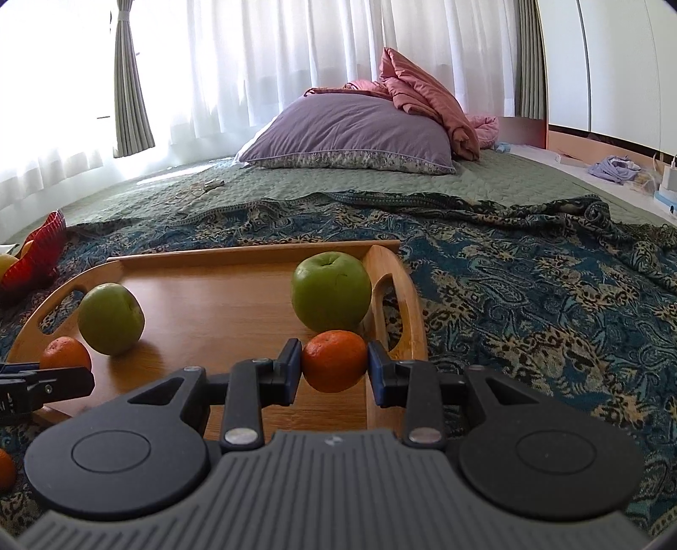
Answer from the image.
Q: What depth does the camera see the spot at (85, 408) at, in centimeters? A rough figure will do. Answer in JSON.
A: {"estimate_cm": 16}
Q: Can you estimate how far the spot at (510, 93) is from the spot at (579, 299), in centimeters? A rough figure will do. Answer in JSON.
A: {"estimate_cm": 160}
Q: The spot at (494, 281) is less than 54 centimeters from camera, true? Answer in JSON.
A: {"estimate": true}
